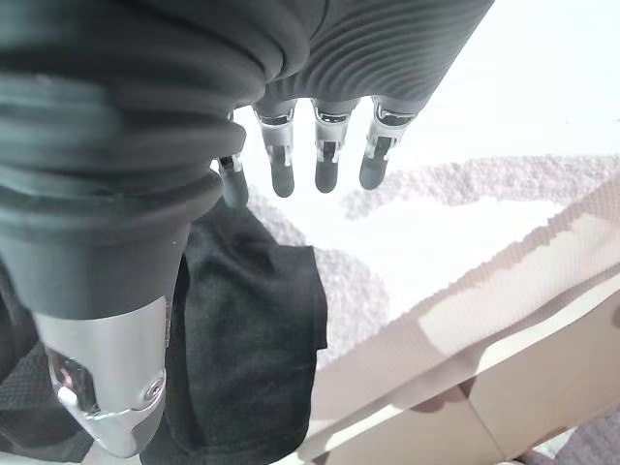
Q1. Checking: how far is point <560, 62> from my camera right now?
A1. 17.2cm

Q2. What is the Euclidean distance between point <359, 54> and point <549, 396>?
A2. 33.4cm

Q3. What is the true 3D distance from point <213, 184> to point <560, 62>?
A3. 21.8cm

